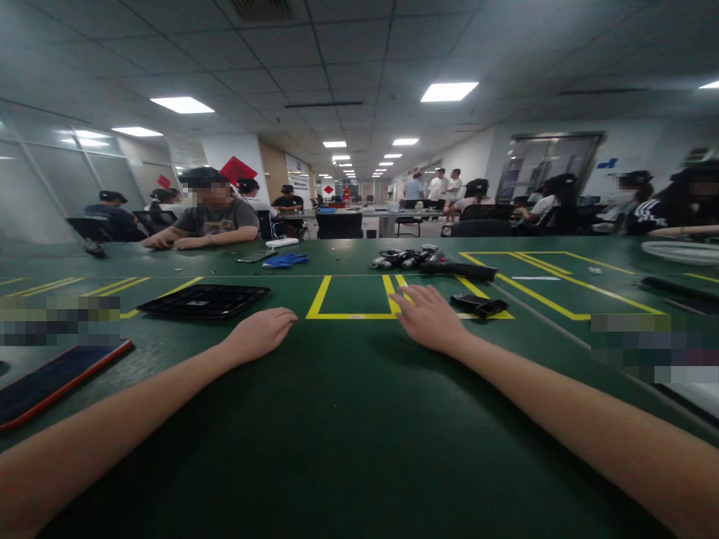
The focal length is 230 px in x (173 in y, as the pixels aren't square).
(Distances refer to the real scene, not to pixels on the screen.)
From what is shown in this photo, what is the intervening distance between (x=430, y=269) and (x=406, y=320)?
0.37m

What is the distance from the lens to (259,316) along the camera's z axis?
36.4cm

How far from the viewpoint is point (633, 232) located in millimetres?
1700

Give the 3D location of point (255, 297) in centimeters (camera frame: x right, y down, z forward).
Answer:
(-24.5, 8.7, 53.7)

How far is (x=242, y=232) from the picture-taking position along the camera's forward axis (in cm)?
124.5

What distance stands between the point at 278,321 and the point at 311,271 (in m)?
0.39

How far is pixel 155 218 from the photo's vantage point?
2.66 metres

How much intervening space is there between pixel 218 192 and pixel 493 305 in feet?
4.82

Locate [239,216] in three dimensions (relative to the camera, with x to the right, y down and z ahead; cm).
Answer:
(-72.1, -42.4, 135.9)

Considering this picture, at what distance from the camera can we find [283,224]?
10.172 feet

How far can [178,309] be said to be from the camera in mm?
480

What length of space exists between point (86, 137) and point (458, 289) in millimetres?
7909

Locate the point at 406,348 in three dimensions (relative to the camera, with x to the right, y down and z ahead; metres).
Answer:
(0.073, 0.164, 0.371)

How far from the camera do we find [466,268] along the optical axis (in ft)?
2.16

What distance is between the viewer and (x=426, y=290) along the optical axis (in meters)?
0.40

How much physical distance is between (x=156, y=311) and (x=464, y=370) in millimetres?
602

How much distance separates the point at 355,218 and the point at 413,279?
5.333 ft

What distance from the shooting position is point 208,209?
1404 millimetres
